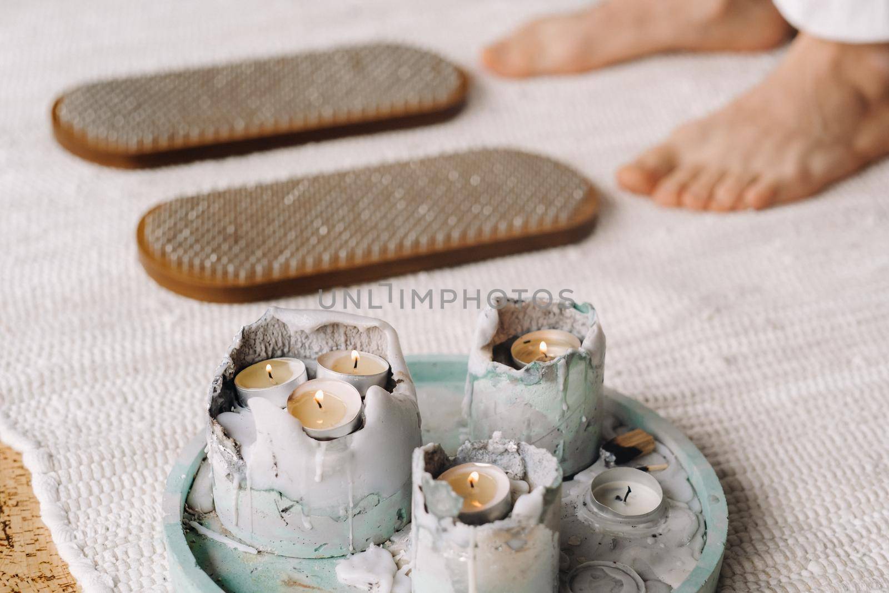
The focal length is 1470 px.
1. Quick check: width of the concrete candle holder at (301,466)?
11.3 cm
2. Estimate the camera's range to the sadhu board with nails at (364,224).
98.2 cm
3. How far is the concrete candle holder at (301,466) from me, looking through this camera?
65.9 cm
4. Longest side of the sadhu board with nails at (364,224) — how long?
30.9 cm
